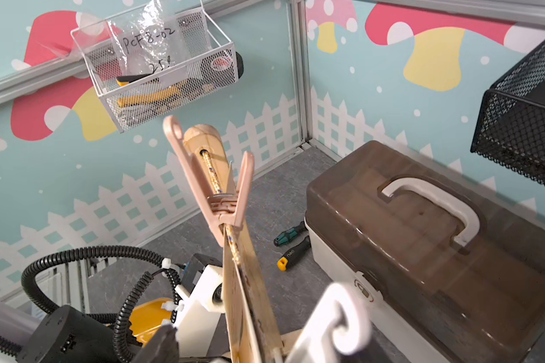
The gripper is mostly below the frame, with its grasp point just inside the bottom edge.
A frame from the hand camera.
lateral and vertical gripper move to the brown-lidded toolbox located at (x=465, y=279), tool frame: Right 24 centimetres; down 16 centimetres.
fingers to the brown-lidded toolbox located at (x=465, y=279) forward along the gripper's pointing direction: 19 centimetres.
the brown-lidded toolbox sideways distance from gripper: Right 24 centimetres.
